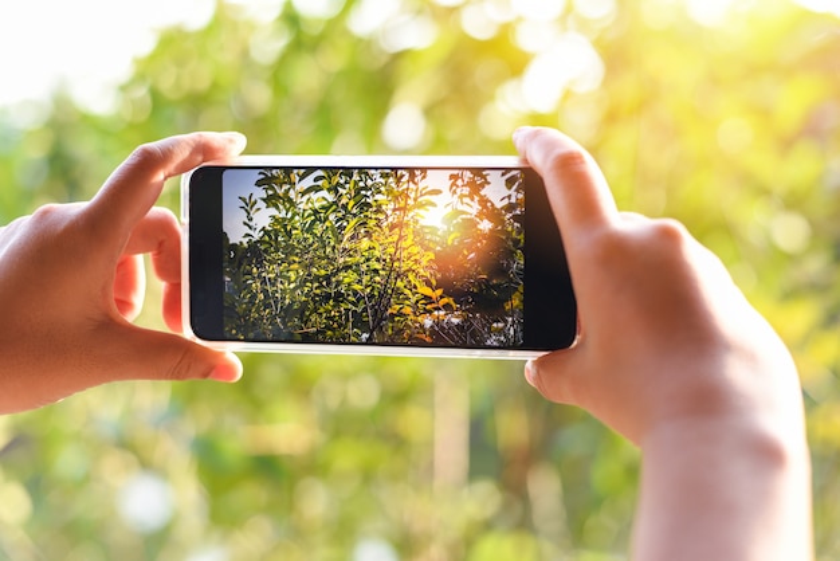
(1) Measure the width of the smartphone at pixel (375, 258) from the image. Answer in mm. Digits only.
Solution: 73
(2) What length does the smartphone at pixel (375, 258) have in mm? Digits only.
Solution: 146
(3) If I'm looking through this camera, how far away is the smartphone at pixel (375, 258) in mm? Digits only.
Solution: 481
